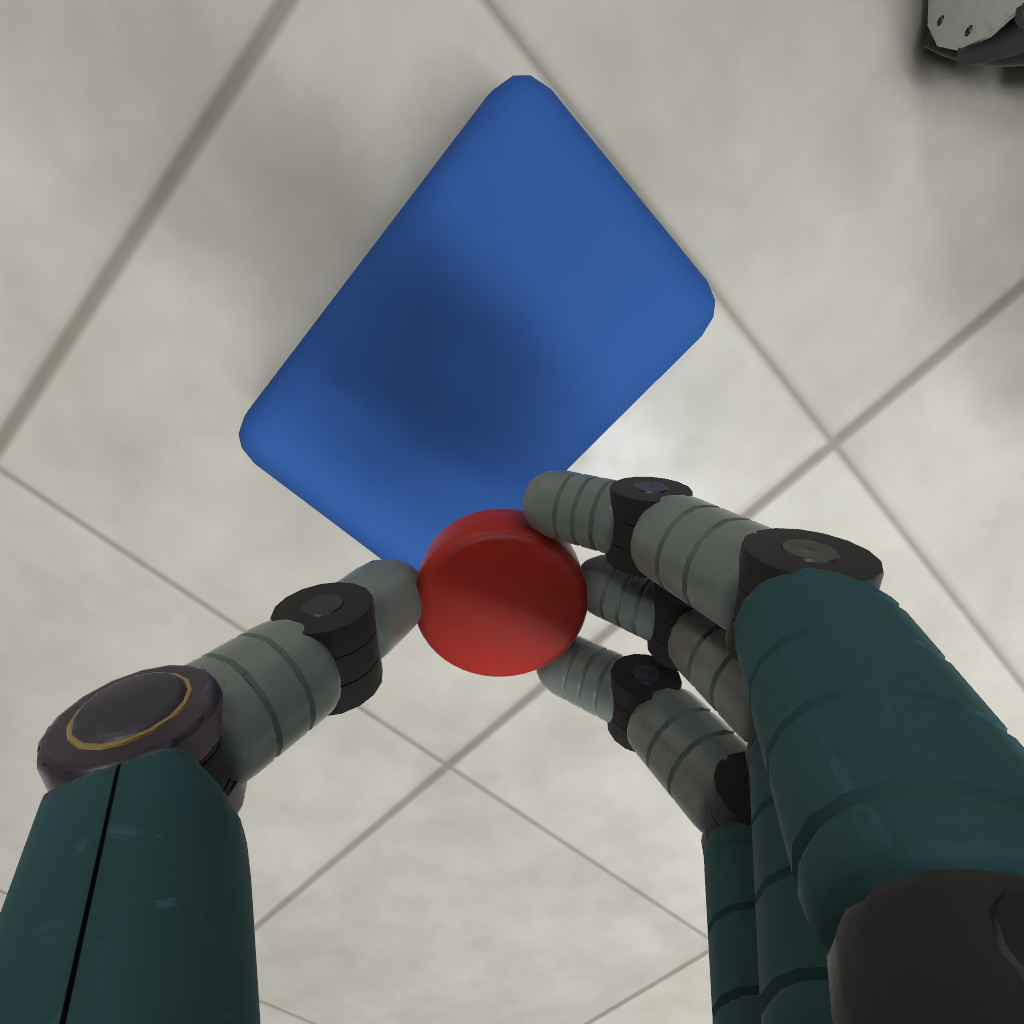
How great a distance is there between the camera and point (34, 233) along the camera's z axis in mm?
418

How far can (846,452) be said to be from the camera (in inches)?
20.45

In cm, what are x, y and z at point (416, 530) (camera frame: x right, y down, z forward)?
(-7.7, 1.5, 40.2)

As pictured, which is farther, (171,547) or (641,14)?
(171,547)

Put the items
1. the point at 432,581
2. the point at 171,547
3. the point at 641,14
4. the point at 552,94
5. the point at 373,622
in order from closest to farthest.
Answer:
the point at 373,622 < the point at 432,581 < the point at 552,94 < the point at 641,14 < the point at 171,547

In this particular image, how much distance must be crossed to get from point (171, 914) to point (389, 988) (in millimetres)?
1063

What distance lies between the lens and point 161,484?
501 millimetres

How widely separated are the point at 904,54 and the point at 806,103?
8.0 cm

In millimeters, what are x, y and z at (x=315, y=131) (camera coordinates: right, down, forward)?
(-159, -308, 401)

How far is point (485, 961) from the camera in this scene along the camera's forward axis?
814mm

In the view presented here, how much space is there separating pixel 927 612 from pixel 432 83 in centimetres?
75.6

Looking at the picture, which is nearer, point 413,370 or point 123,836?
point 123,836

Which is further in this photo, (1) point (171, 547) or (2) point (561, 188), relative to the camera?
(1) point (171, 547)

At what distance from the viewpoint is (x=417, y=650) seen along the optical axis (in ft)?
1.926

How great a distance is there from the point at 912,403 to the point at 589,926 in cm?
87.1

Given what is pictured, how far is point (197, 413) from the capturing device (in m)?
0.478

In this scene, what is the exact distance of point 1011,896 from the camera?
0.045m

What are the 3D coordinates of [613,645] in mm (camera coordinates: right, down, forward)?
(122, 160, 596)

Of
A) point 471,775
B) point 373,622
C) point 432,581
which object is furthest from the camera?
point 471,775

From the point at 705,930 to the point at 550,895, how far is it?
0.277 m

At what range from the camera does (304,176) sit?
1.351 feet

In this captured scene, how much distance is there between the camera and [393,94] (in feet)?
1.294
